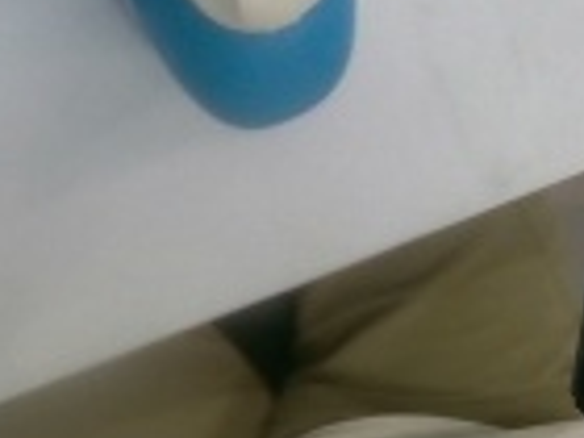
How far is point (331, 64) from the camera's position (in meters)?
0.23

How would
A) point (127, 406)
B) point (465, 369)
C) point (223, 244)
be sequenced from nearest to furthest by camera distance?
point (223, 244), point (127, 406), point (465, 369)

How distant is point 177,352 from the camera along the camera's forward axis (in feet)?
1.86

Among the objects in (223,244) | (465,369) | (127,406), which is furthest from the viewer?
(465,369)

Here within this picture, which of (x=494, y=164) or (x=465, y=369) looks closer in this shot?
(x=494, y=164)

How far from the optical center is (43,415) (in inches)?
21.01

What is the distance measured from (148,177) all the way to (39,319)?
8.4 cm

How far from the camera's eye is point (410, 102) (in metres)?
0.42

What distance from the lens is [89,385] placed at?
0.53 meters

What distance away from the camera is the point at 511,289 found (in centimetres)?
62.3

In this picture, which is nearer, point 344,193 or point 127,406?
point 344,193

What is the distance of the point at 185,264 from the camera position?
0.42m

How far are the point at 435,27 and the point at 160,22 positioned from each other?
226 millimetres

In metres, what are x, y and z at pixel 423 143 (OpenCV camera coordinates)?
(0.057, -0.034, 0.425)

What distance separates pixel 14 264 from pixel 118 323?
5.7 cm

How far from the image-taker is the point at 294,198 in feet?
1.37

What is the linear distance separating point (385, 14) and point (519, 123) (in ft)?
0.27

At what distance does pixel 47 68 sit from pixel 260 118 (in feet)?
0.57

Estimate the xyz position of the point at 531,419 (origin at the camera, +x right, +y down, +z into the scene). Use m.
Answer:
(0.154, 0.132, 0.639)

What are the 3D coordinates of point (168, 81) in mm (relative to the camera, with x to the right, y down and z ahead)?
(-53, -59, 385)

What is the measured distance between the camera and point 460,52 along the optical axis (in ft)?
1.36

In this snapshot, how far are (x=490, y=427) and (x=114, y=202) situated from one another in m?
0.31
